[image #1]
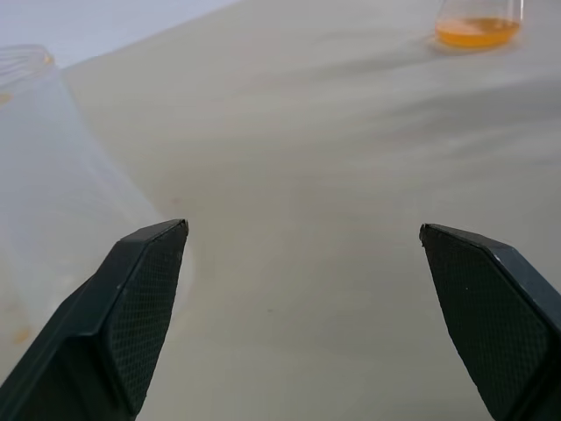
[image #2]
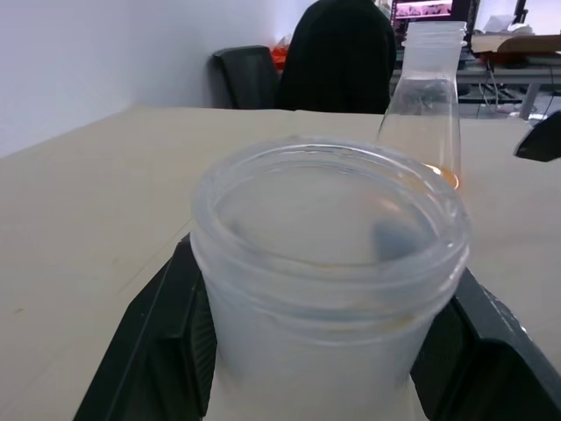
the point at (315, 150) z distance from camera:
8.3 centimeters
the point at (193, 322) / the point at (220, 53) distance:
109.7 centimeters
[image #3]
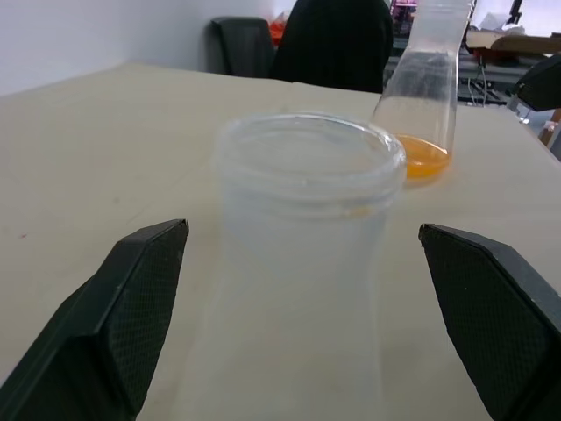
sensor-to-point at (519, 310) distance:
6.2 centimeters
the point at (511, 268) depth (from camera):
6.8 centimeters
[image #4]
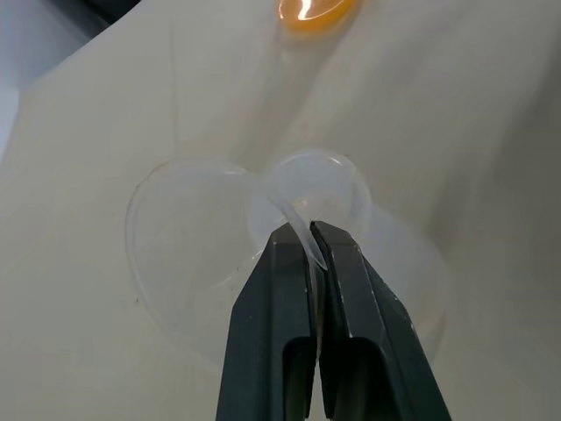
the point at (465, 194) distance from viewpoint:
16.0 centimeters
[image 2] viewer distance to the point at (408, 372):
7.2 centimeters
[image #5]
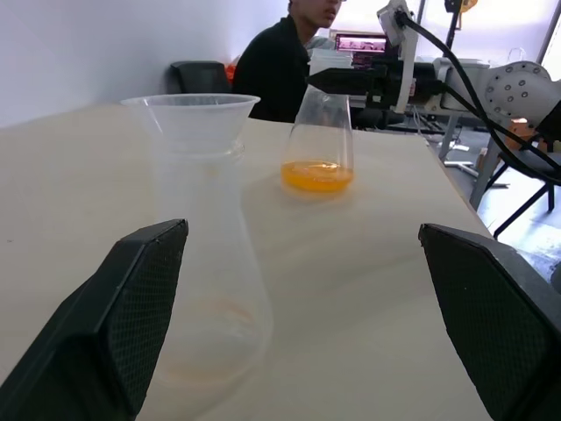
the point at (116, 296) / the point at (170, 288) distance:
2.6 centimeters
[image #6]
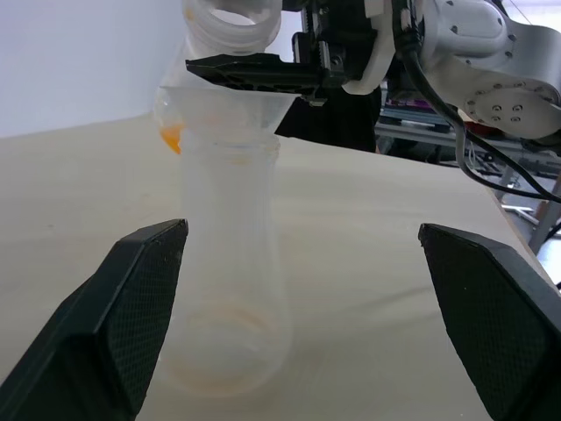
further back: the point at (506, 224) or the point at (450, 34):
The point at (506, 224)
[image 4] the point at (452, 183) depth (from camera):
16.5 centimeters
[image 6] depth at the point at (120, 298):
6.1 centimeters
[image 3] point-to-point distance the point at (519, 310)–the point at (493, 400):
2.0 centimeters
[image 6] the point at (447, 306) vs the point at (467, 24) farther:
The point at (467, 24)
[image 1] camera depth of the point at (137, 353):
6.7 centimeters
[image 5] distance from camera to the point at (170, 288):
8.6 centimeters
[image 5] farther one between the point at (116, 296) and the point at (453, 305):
The point at (453, 305)
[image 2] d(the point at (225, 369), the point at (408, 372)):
3.9 centimeters
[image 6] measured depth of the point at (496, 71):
21.1 centimeters
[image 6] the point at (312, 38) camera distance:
18.3 centimeters
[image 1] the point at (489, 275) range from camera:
7.0 centimeters
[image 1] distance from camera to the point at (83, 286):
6.4 centimeters
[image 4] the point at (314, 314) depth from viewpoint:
6.1 centimeters
